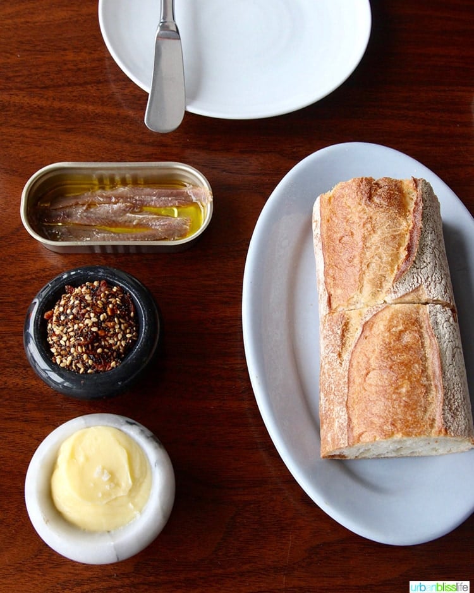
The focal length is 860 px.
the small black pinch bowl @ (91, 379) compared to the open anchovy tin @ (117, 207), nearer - The small black pinch bowl.
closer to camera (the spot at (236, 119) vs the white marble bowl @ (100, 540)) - The white marble bowl @ (100, 540).
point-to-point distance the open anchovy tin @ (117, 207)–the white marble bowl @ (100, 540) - 20.2 cm.
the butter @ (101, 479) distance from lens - 42.8 cm.
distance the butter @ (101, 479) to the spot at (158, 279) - 14.2 cm.
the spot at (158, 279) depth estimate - 52.5 cm.
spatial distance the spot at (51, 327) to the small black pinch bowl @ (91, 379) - 3.9 cm.
